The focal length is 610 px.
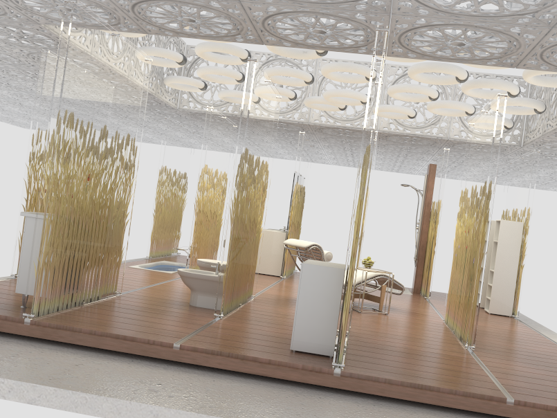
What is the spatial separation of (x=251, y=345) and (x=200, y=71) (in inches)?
202

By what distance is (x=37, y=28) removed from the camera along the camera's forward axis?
683 cm

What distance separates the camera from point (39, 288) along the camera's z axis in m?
4.96

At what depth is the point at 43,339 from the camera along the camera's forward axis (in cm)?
502

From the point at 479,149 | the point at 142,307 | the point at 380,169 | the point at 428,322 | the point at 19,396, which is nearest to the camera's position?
the point at 19,396

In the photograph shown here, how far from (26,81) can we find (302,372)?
8.14 m

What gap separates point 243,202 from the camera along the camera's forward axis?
6.33 meters

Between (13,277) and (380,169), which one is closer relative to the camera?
(13,277)

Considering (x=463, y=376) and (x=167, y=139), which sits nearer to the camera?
(x=463, y=376)

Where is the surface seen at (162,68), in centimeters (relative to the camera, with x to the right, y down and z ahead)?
(-196, -238, 1045)

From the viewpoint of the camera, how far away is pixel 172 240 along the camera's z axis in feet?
40.3

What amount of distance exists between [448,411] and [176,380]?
198 cm

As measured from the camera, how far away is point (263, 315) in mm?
6618

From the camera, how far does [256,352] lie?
4.80m

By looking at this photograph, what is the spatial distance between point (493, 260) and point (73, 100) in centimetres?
718

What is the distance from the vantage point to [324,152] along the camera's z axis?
600 inches

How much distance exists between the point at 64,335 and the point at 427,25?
3.84 metres

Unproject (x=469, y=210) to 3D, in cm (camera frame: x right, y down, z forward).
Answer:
(219, 1, 701)

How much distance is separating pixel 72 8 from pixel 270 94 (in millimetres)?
2637

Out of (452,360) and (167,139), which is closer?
(452,360)

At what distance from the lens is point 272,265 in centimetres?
1098

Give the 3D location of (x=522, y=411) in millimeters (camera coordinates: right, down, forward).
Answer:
(1725, 1434, 4324)

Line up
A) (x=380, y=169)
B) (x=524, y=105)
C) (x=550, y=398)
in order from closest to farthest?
(x=550, y=398) < (x=524, y=105) < (x=380, y=169)
